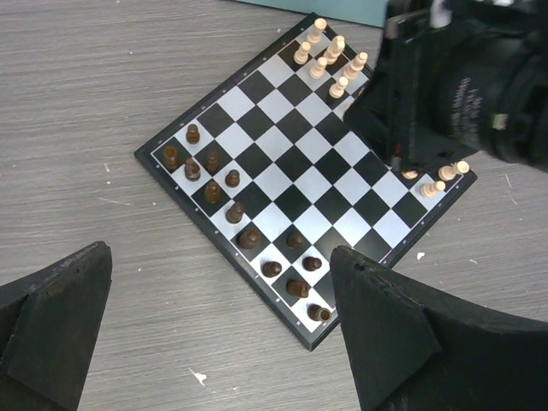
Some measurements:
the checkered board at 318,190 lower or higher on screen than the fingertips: Higher
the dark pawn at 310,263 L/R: Right
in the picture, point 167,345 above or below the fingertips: Below
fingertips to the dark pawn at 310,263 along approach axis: 12 centimeters
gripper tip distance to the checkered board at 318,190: 28 centimeters
